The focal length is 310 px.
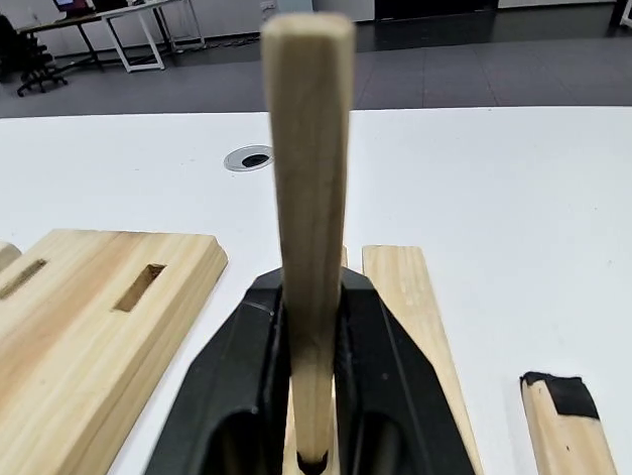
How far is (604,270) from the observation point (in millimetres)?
171

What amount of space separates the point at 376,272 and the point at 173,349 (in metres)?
0.113

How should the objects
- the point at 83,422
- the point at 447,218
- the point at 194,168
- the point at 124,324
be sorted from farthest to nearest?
the point at 194,168
the point at 447,218
the point at 124,324
the point at 83,422

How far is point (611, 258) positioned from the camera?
0.177m

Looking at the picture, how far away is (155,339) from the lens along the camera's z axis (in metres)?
0.145

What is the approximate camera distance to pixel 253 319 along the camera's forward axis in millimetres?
66

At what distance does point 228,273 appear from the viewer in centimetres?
18.9

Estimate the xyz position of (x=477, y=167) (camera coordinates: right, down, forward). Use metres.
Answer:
(0.133, -0.057, 0.255)

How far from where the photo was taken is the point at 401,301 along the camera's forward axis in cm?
15.1

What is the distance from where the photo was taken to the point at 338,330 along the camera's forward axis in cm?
7.1

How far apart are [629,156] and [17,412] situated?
0.419 meters

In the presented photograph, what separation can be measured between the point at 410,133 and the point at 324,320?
28.2 cm

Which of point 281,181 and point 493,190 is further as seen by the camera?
point 493,190

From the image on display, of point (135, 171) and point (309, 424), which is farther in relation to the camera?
point (135, 171)

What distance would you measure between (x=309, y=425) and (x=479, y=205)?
0.194 meters

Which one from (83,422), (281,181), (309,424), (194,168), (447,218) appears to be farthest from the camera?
(194,168)

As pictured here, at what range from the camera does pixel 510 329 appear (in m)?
0.148

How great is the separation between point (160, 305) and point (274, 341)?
0.117m

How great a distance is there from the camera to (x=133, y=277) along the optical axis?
0.169 metres

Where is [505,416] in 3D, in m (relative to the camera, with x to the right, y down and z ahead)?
(0.075, 0.071, 0.118)

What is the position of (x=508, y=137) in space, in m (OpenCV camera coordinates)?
(0.175, -0.090, 0.283)

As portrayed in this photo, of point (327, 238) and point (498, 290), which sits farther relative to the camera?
point (498, 290)

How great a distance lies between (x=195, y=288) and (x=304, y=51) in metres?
0.153
